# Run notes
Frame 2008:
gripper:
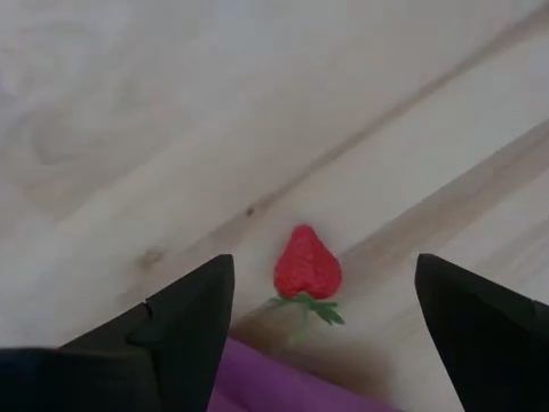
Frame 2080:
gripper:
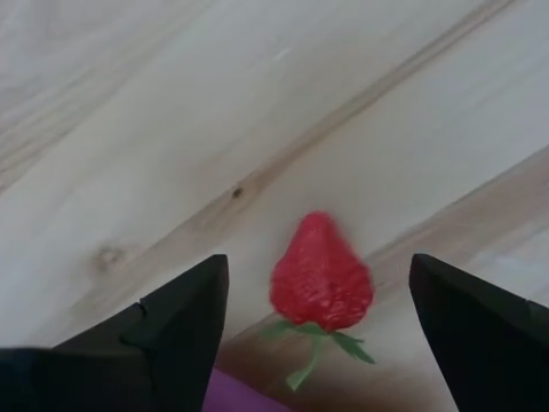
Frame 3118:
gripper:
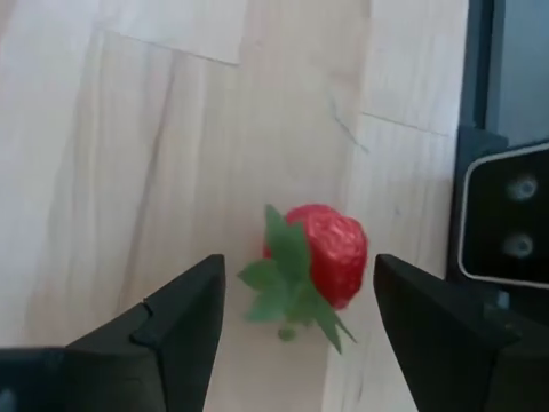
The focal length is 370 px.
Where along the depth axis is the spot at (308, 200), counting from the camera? Approx. 13.2 cm
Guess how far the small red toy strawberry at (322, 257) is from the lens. Approx. 10.9 cm
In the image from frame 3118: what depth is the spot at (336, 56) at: Approx. 14.2 cm
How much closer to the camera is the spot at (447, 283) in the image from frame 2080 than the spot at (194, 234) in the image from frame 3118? 3.6 cm
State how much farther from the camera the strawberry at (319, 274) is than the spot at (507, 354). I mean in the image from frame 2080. Approx. 4.0 cm
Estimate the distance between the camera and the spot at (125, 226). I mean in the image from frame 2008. Approx. 18.7 cm
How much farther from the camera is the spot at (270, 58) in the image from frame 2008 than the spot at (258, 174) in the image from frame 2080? 4.5 cm
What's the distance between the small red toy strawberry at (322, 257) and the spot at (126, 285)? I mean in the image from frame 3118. Approx. 6.1 cm
